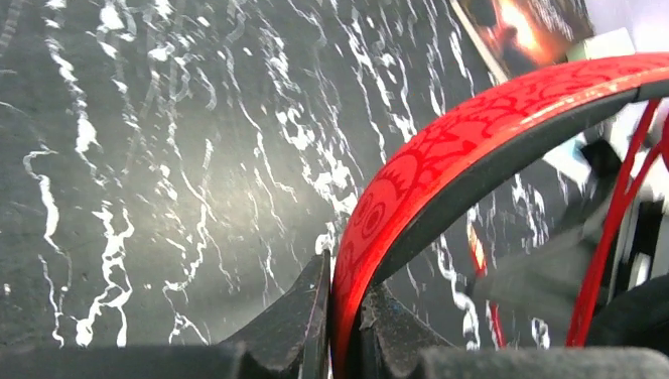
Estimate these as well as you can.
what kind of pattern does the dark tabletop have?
it has white, wavy marble-like veins running across it.
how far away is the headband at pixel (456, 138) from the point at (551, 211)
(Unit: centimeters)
roughly 54.8 cm
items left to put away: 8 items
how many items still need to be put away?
there are 8 items left to put away.
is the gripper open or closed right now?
closed, or nearly so
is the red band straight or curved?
it's curved in a big arc.
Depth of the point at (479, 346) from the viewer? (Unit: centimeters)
roughly 48.9 cm
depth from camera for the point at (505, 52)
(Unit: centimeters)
roughly 57.8 cm
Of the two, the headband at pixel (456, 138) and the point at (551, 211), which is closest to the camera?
the headband at pixel (456, 138)
